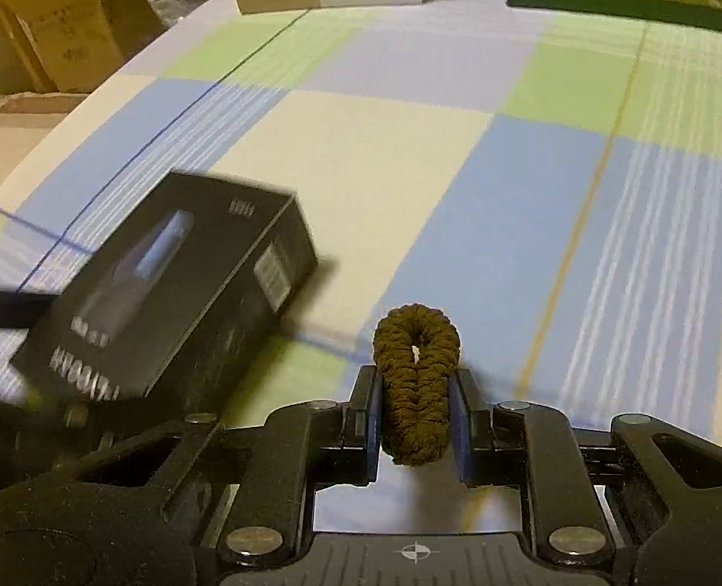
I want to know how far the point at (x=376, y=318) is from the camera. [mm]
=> Approximately 235 millimeters.
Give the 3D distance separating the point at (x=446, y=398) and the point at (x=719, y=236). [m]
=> Approximately 0.178 meters.
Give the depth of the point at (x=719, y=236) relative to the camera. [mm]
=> Approximately 220 millimeters.
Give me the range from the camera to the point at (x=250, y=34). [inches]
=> Approximately 17.2 inches.
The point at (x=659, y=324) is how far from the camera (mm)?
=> Approximately 202 millimeters.
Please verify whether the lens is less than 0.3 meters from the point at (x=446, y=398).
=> Yes.
